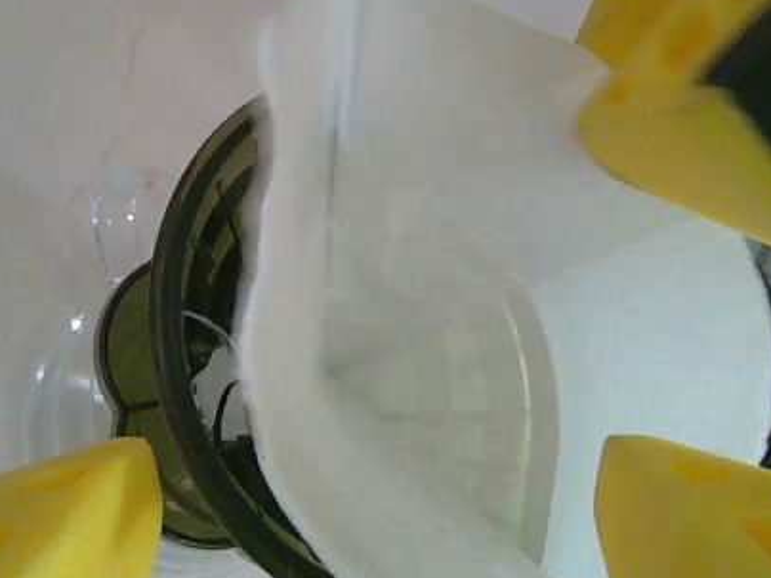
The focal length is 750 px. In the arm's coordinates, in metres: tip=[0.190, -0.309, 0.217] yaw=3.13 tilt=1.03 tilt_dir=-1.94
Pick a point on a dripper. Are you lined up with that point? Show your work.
Dripper: pixel (184, 371)
Where the gripper would land, going straight down: (276, 498)
Offset right in the image ≈ -0.017 m
Offset up in the image ≈ 0.018 m
Image right, in the arm's axes = (cos(yaw), sin(yaw)) = (cos(3.13), sin(3.13)) = (-1.000, 0.012)
Image up, in the arm's axes = (-sin(yaw), cos(yaw)) = (-0.012, -1.000)
Move = offset right × image right + offset up × image up = -0.017 × (-1.000, 0.012) + 0.018 × (-0.012, -1.000) = (0.017, -0.018) m
Target = tip + move = (0.190, -0.309) + (0.017, -0.018) = (0.207, -0.327) m
Distance to move = √(0.017² + (-0.018)²) = 0.025 m
Lined up (within 0.02 m)? 0.025 ≥ 0.02, so no
